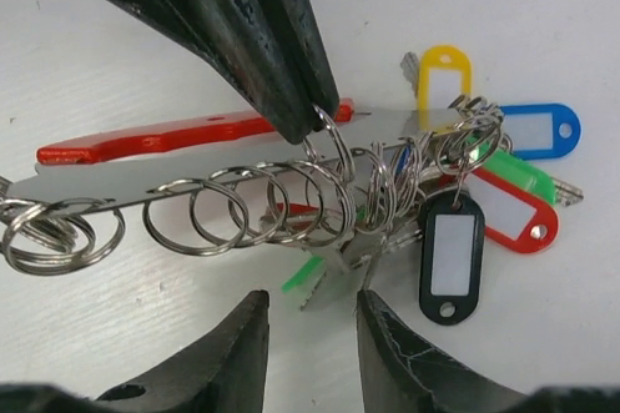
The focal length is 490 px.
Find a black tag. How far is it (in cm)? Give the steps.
Position in the image: (453, 236)
Endpoints: (450, 323), (453, 191)
Size in pixels = sqrt((453 - 450)**2 + (323 - 191)**2) = 132 px
Physical size ~ 4.8 cm
Depth = focal length * physical size / size in pixels = 490 * 4.8 / 132 = 17.8 cm
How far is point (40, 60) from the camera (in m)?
0.213
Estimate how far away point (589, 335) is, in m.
0.180
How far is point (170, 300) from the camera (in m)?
0.186
